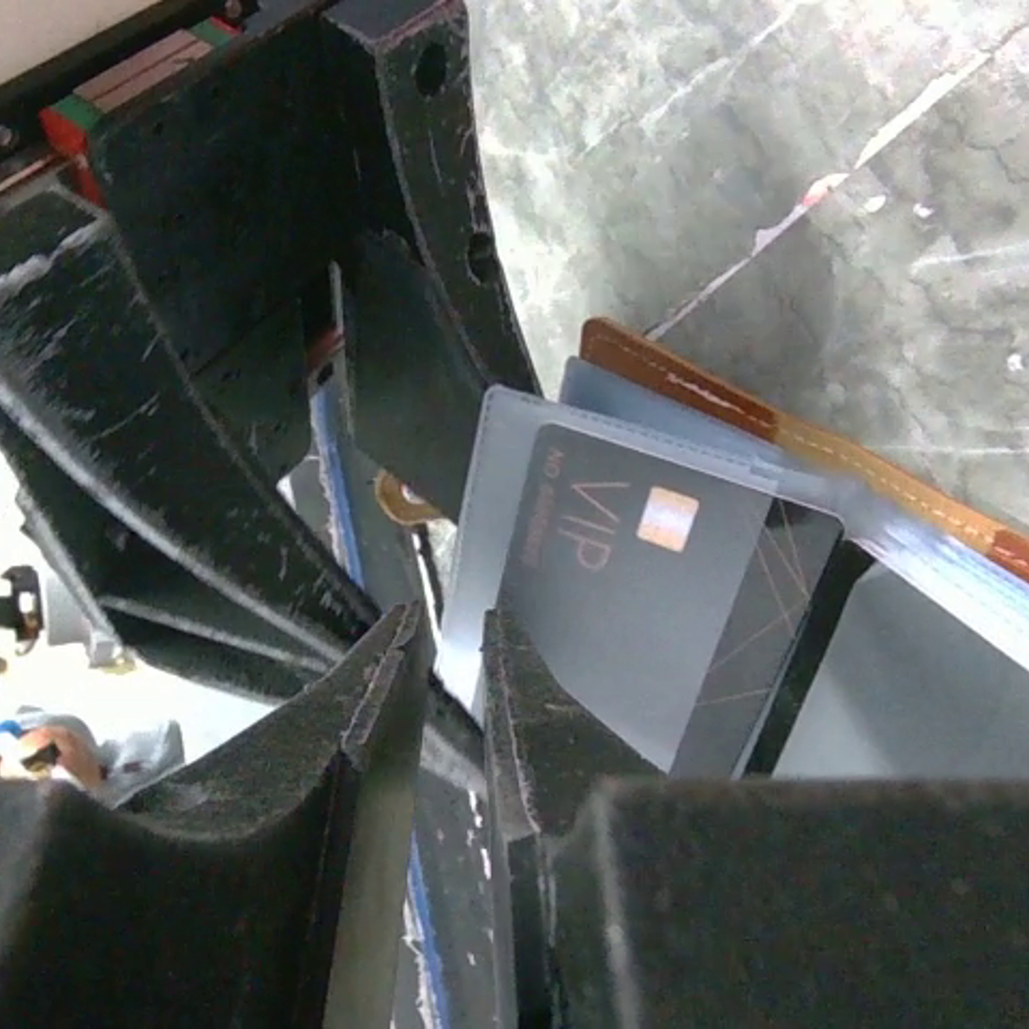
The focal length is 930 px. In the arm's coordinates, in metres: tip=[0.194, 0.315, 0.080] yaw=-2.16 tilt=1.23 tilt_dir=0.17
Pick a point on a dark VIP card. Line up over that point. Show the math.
Dark VIP card: pixel (652, 612)
Spot straight below the gripper: (766, 588)
Gap right in the picture ~ -0.001 m
Gap up in the picture ~ -0.002 m
Picture right, in the arm's axes = (cos(yaw), sin(yaw)) = (cos(-2.16), sin(-2.16)) = (-0.556, -0.831)
Picture up, in the arm's axes = (-sin(yaw), cos(yaw)) = (0.831, -0.556)
Move = gap right * picture right + gap up * picture up = -0.001 * (-0.556, -0.831) + (-0.002) * (0.831, -0.556) = (-0.001, 0.002) m
Goal = tip + move = (0.194, 0.315) + (-0.001, 0.002) = (0.193, 0.317) m
Distance to move = sqrt((-0.001)**2 + 0.002**2) = 0.002 m
Already lined up (within 0.02 m)? 0.002 < 0.02, so yes
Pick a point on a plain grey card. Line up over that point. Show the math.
Plain grey card: pixel (952, 719)
Spot straight below the gripper: (766, 588)
Gap right in the picture ~ 0.049 m
Gap up in the picture ~ -0.010 m
Picture right, in the arm's axes = (cos(yaw), sin(yaw)) = (cos(-2.16), sin(-2.16)) = (-0.556, -0.831)
Picture up, in the arm's axes = (-sin(yaw), cos(yaw)) = (0.831, -0.556)
Move = gap right * picture right + gap up * picture up = 0.049 * (-0.556, -0.831) + (-0.010) * (0.831, -0.556) = (-0.036, -0.035) m
Goal = tip + move = (0.194, 0.315) + (-0.036, -0.035) = (0.158, 0.280) m
Distance to move = sqrt((-0.036)**2 + (-0.035)**2) = 0.050 m
Already lined up (within 0.02 m)? 0.050 >= 0.02, so no
